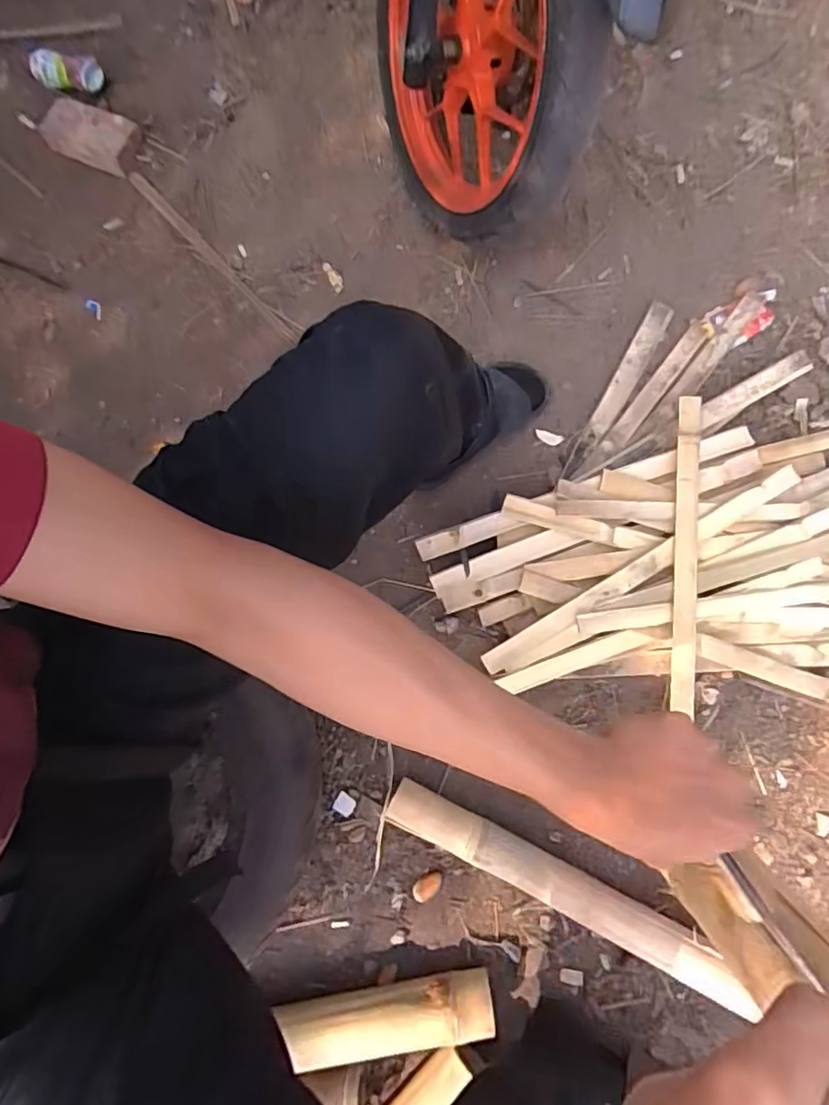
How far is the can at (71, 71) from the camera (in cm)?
106.2
